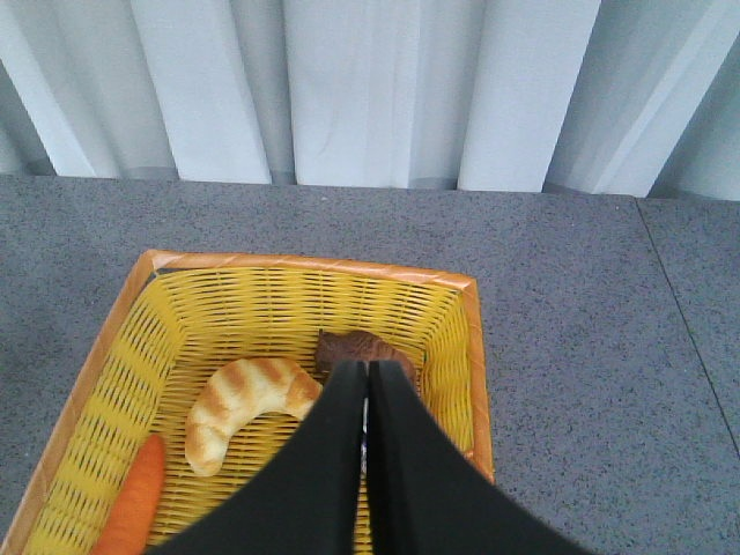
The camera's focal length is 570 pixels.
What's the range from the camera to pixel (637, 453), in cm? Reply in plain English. Roughly 46.1cm.
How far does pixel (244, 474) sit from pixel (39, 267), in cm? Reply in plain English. Close to 29.5cm.
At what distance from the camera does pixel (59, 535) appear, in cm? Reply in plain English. Pixel (59, 535) sits about 35.9cm away.
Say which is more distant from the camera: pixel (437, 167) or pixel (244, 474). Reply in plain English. Pixel (437, 167) is further.
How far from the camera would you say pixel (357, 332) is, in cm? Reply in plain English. Roughly 48.5cm.
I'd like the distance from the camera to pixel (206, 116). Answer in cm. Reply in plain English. It's roughly 56.5cm from the lens.
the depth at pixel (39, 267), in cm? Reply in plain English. It's roughly 55.1cm from the lens.
